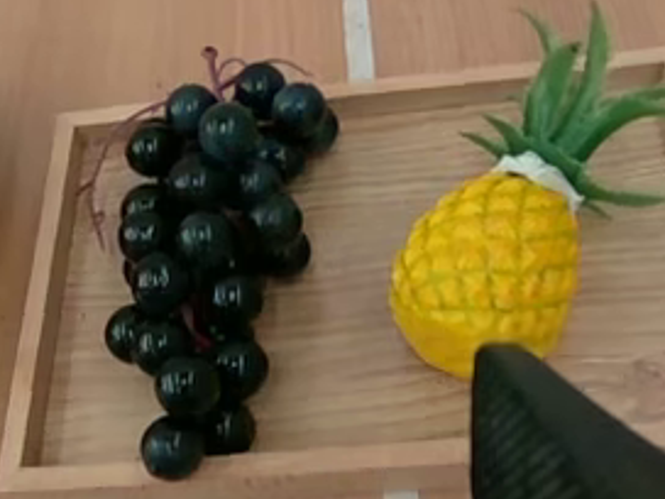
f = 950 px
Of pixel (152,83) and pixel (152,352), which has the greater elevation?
Pixel (152,352)
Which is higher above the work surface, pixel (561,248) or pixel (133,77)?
Pixel (561,248)
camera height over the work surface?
32.6 cm
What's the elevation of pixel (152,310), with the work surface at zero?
4.9 cm
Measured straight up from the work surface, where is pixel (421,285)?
6.0 cm
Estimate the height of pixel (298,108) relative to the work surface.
5.0 cm
